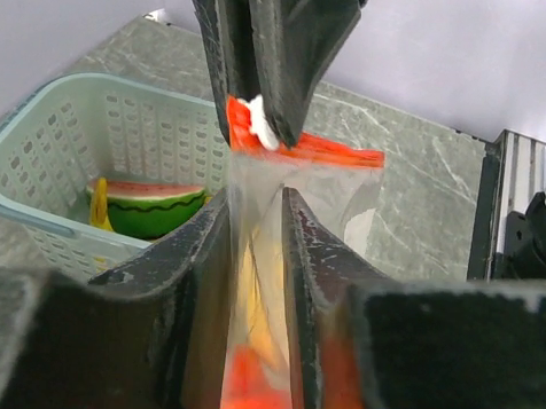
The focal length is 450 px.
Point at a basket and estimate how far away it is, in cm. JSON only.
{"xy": [90, 125], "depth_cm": 54.6}
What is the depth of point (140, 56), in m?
0.816
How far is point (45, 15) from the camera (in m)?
0.677
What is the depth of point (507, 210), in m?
0.676
